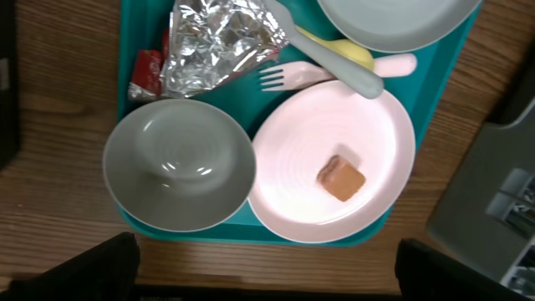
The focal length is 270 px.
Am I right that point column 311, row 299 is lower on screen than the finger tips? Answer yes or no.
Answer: Yes.
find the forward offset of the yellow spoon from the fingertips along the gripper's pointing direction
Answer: 7.1 in.
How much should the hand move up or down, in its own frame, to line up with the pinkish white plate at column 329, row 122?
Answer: Down by 0.9 in.
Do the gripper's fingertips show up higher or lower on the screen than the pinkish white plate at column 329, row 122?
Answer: Lower.
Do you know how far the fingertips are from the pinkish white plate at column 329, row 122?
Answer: 8.0 in.
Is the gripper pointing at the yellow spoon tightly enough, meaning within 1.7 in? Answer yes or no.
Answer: No.
